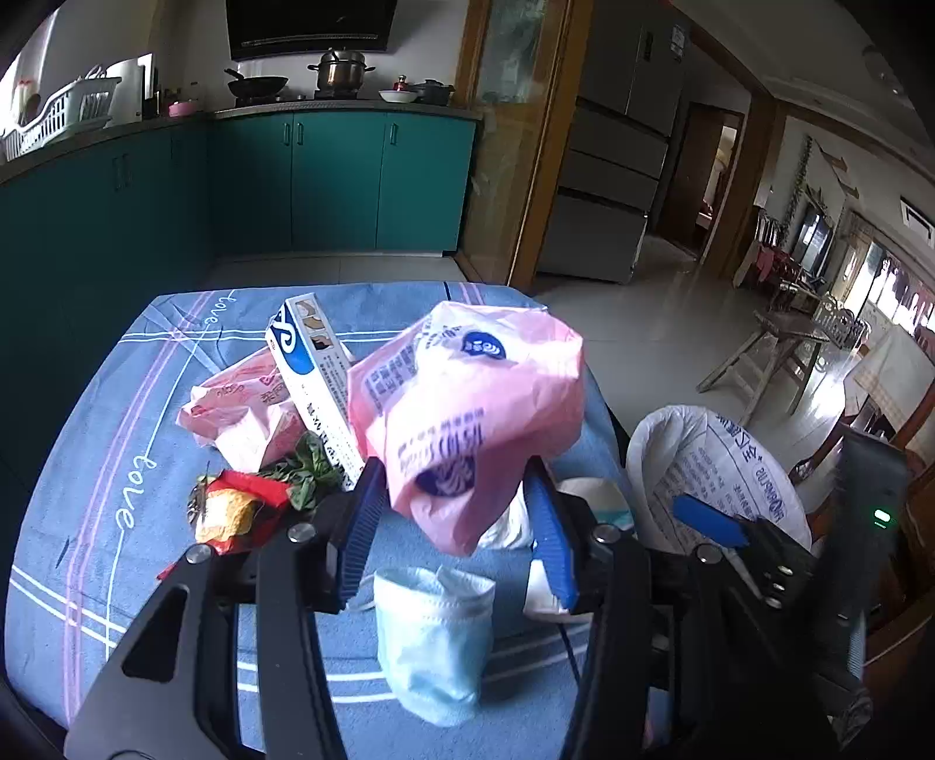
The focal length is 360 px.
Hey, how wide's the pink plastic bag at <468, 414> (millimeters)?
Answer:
78
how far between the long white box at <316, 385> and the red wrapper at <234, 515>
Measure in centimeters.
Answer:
9.6
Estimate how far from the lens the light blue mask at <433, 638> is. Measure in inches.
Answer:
4.9
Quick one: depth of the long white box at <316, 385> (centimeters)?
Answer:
21.4
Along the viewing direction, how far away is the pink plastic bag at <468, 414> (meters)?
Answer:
0.101
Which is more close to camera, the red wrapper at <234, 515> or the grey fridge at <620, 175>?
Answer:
red wrapper
